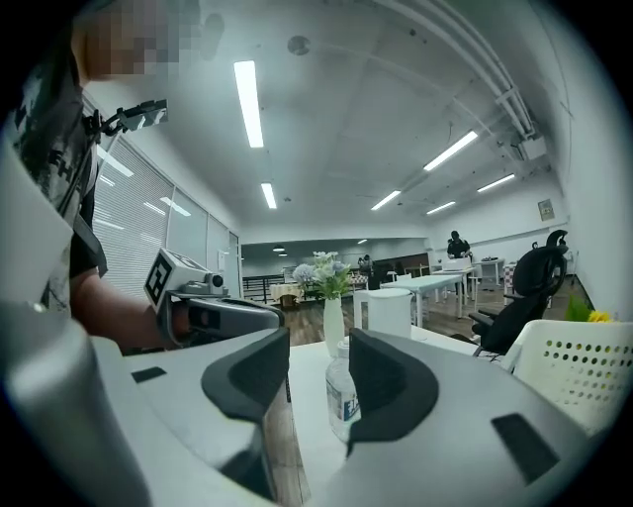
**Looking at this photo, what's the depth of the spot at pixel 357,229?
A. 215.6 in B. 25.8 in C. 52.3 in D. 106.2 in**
A.

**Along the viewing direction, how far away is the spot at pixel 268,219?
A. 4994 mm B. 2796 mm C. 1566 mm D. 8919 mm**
A.

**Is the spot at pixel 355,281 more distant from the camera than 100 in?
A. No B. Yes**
B.

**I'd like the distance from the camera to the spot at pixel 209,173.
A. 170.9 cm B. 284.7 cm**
B.

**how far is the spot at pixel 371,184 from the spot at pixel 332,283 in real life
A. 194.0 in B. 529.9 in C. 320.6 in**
A.

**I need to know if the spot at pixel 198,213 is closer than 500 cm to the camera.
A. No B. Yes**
B.

